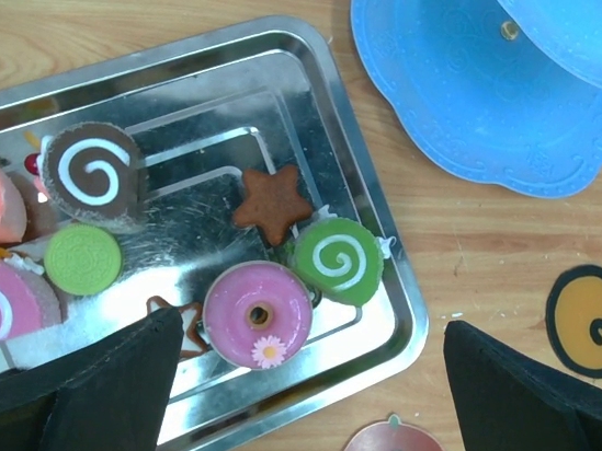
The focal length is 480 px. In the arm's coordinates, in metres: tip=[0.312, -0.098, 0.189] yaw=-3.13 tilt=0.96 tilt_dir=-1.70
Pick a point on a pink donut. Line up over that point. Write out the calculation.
Pink donut: at (258, 314)
Going straight down, the gripper lands at: (265, 313)
Error right in the image ≈ -0.005 m
Error up in the image ≈ 0.000 m
Image right, in the arm's axes = (cos(yaw), sin(yaw)) = (cos(-3.13), sin(-3.13)) = (-1.000, -0.012)
Image up, in the arm's axes = (-sin(yaw), cos(yaw)) = (0.012, -1.000)
Move = error right × image right + error up × image up = -0.005 × (-1.000, -0.012) + 0.000 × (0.012, -1.000) = (0.005, 0.000) m
Target = tip + move = (0.312, -0.098) + (0.005, 0.000) = (0.317, -0.098) m
Length of the move = √(0.005² + 0.000²) = 0.005 m
Lined up before moving (within 0.02 m)? 0.005 < 0.02, so yes
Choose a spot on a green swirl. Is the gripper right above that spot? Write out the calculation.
Green swirl: at (338, 259)
Going straight down, the gripper lands at: (265, 313)
Error right in the image ≈ 0.042 m
Error up in the image ≈ 0.035 m
Image right, in the arm's axes = (cos(yaw), sin(yaw)) = (cos(-3.13), sin(-3.13)) = (-1.000, -0.012)
Image up, in the arm's axes = (-sin(yaw), cos(yaw)) = (0.012, -1.000)
Move = error right × image right + error up × image up = 0.042 × (-1.000, -0.012) + 0.035 × (0.012, -1.000) = (-0.042, -0.036) m
Target = tip + move = (0.312, -0.098) + (-0.042, -0.036) = (0.270, -0.134) m
Length of the move = √((-0.042)² + (-0.036)²) = 0.055 m
Lined up (within 0.02 m)? 0.055 ≥ 0.02, so no
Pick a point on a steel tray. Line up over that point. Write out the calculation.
Steel tray: at (367, 208)
Going straight down, the gripper lands at: (265, 313)
Error right in the image ≈ 0.070 m
Error up in the image ≈ 0.074 m
Image right, in the arm's axes = (cos(yaw), sin(yaw)) = (cos(-3.13), sin(-3.13)) = (-1.000, -0.012)
Image up, in the arm's axes = (-sin(yaw), cos(yaw)) = (0.012, -1.000)
Move = error right × image right + error up × image up = 0.070 × (-1.000, -0.012) + 0.074 × (0.012, -1.000) = (-0.069, -0.075) m
Target = tip + move = (0.312, -0.098) + (-0.069, -0.075) = (0.243, -0.173) m
Length of the move = √((-0.069)² + (-0.075)²) = 0.102 m
Lined up before moving (within 0.02 m)? 0.102 ≥ 0.02, so no
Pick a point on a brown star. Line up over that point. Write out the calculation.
Brown star: at (273, 204)
Going straight down, the gripper lands at: (265, 313)
Error right in the image ≈ 0.003 m
Error up in the image ≈ 0.071 m
Image right, in the arm's axes = (cos(yaw), sin(yaw)) = (cos(-3.13), sin(-3.13)) = (-1.000, -0.012)
Image up, in the arm's axes = (-sin(yaw), cos(yaw)) = (0.012, -1.000)
Move = error right × image right + error up × image up = 0.003 × (-1.000, -0.012) + 0.071 × (0.012, -1.000) = (-0.002, -0.071) m
Target = tip + move = (0.312, -0.098) + (-0.002, -0.071) = (0.310, -0.169) m
Length of the move = √((-0.002)² + (-0.071)²) = 0.071 m
Lined up before moving (within 0.02 m)? 0.071 ≥ 0.02, so no
